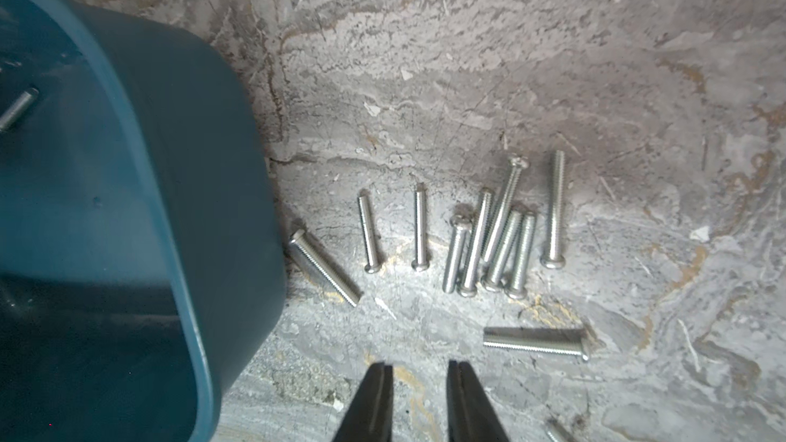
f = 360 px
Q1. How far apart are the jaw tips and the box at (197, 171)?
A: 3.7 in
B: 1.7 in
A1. A

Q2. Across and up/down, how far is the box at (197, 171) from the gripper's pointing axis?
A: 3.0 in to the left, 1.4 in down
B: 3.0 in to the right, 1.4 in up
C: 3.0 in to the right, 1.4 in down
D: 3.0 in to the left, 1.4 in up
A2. D

